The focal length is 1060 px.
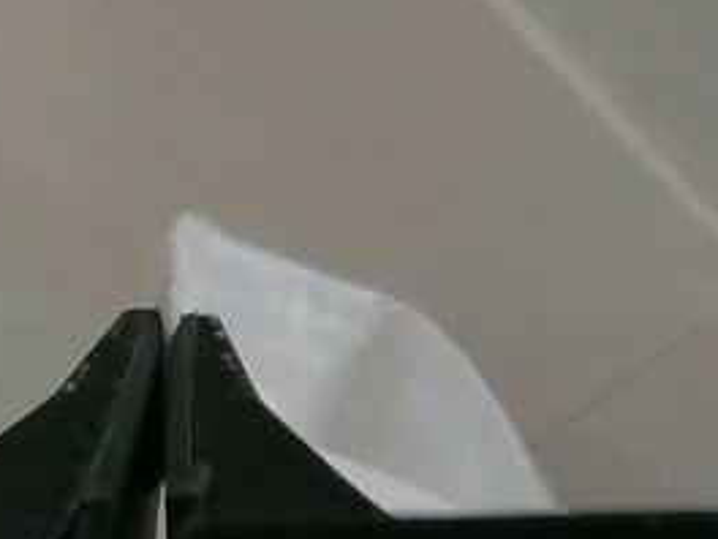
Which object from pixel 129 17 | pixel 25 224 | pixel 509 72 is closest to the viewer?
pixel 129 17

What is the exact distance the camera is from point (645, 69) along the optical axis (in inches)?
28.12

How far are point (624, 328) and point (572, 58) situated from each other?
294mm

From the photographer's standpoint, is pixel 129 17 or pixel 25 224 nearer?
pixel 129 17

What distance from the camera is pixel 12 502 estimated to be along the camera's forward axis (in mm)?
80

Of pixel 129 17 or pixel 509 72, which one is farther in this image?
pixel 509 72

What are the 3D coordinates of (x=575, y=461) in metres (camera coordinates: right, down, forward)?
(0.183, 0.165, 0.960)

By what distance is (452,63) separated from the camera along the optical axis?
64.2cm

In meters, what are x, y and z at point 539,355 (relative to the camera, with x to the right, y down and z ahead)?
(0.143, 0.068, 0.890)

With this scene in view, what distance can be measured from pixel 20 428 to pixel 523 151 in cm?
64.1

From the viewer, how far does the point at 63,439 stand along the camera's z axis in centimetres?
9.4

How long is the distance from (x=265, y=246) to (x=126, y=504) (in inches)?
23.70

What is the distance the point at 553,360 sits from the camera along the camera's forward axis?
2.953 ft

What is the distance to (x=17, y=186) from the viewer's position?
585 millimetres

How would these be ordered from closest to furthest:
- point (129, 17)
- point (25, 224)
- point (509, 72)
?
point (129, 17) < point (25, 224) < point (509, 72)

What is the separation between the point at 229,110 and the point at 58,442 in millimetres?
524

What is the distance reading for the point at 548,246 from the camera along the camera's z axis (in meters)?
0.796

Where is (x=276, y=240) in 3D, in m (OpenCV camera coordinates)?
(-0.055, -0.019, 0.691)

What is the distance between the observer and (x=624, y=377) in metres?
0.956

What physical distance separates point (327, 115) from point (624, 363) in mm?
424

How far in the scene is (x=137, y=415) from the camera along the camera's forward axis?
0.107m

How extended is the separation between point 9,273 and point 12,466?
1.868 ft
